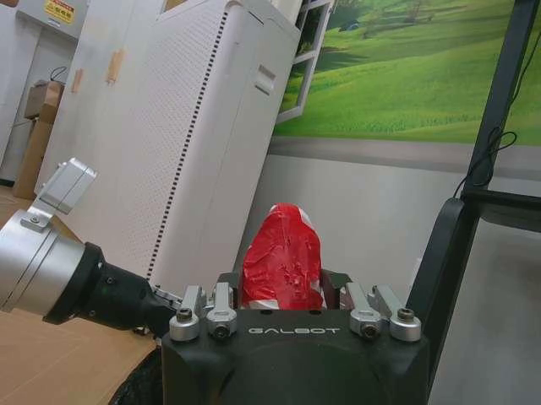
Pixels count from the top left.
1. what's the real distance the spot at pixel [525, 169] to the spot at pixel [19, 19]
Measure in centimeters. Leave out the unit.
333.4
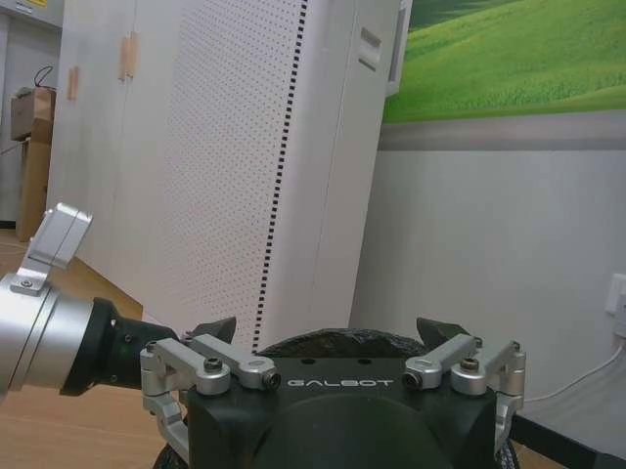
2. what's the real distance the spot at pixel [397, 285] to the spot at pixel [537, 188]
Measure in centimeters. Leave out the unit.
45.6
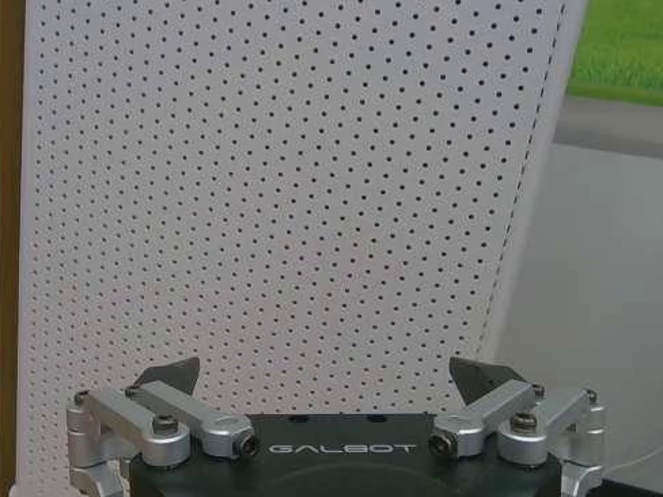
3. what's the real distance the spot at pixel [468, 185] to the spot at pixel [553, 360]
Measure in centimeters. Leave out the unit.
70.0
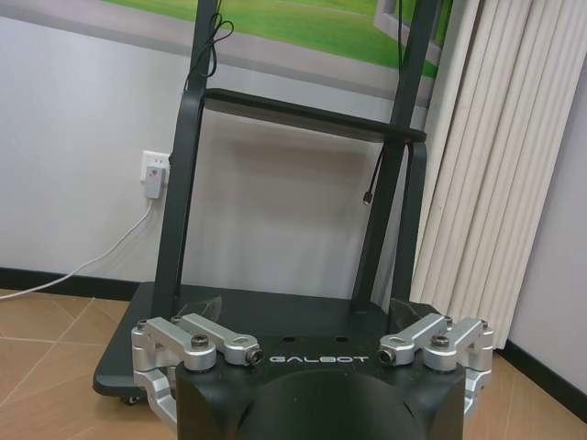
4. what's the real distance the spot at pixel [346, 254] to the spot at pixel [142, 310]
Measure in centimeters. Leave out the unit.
58.8
